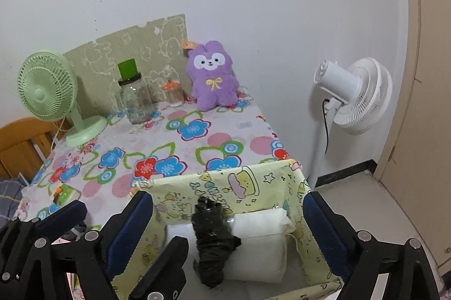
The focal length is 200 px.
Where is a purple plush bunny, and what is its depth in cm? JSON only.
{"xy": [215, 85], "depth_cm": 54.7}
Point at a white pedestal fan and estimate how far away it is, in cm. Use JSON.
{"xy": [359, 88], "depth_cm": 55.0}
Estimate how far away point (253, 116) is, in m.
0.51
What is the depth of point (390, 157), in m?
0.94
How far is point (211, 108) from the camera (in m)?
0.57
